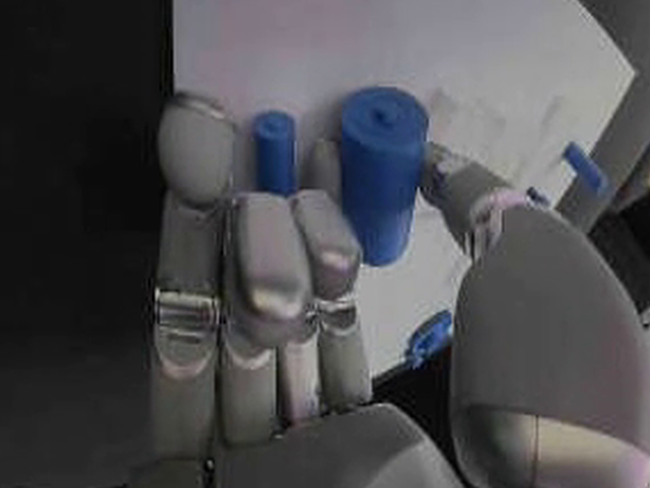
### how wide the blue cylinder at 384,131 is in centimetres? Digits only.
2.8

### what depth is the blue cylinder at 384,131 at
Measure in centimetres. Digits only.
10.4

